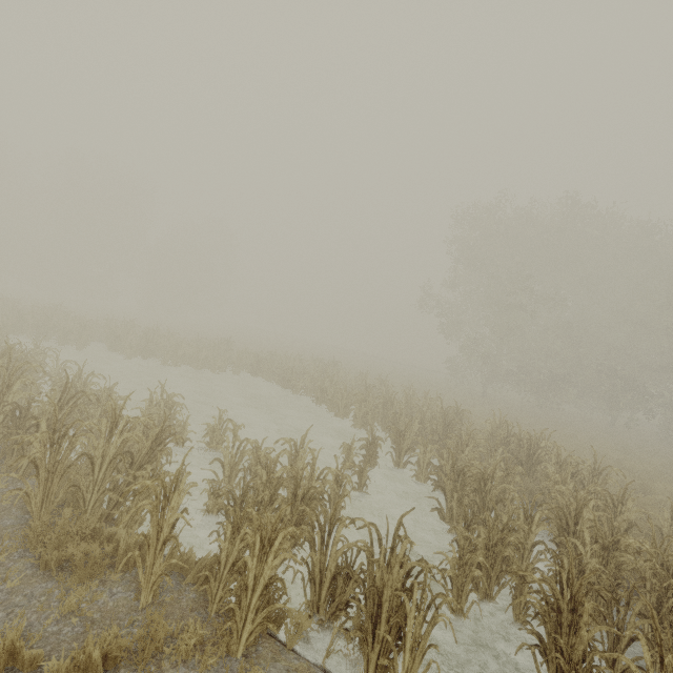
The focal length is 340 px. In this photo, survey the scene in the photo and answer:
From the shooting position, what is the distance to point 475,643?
5.02 meters

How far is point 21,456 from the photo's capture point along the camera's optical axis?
4590 millimetres

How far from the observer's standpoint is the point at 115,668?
3227mm

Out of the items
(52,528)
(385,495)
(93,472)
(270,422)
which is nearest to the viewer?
(52,528)

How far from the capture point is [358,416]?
14.0m

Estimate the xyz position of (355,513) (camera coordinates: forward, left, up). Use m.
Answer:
(8.26, -0.48, -4.35)

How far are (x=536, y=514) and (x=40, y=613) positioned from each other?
730cm

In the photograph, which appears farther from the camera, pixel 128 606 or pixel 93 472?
pixel 93 472

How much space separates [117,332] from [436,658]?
20.6 metres

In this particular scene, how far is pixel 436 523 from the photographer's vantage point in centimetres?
825

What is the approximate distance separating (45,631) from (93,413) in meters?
4.98

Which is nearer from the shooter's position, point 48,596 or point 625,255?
point 48,596

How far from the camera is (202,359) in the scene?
19.5 m

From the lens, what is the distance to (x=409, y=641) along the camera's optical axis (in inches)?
152

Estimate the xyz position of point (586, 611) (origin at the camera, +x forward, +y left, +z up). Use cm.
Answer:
(352, -261, -287)

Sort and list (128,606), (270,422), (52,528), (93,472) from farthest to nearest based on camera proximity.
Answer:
(270,422) > (93,472) > (52,528) > (128,606)

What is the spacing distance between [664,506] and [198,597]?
14.0 meters

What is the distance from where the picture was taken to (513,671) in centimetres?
463

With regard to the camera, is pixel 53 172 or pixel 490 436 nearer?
pixel 490 436
